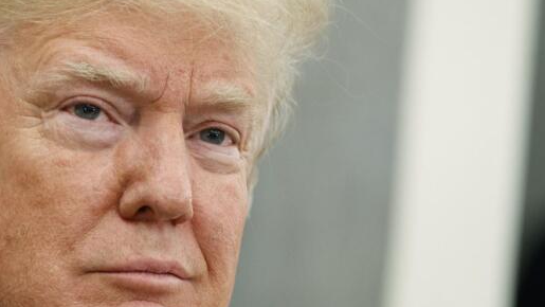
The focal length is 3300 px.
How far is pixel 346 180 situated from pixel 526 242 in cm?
99

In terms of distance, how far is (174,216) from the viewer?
3.08 m

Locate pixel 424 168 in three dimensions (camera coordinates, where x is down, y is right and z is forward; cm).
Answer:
(4, 36, 777)

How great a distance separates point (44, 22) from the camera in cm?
308

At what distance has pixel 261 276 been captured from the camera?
7.97 metres

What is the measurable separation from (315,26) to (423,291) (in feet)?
13.9

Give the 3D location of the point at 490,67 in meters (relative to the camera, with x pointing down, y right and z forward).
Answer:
(-0.21, 0.52, 7.90)

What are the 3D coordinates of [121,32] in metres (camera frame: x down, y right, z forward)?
(-0.11, -0.14, 3.06)

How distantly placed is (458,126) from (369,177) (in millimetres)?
242

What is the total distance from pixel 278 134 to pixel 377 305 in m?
4.12

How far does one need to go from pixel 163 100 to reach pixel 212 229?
0.16 metres

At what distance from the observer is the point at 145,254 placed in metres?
3.04

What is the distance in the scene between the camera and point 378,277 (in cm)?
780

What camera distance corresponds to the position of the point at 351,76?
7704 mm

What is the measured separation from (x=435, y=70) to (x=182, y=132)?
15.3ft

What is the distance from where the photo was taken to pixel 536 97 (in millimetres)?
9191

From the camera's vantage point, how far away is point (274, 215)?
26.0ft

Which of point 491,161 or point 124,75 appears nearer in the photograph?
point 124,75

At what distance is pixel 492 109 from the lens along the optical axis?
310 inches

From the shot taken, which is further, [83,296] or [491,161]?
[491,161]
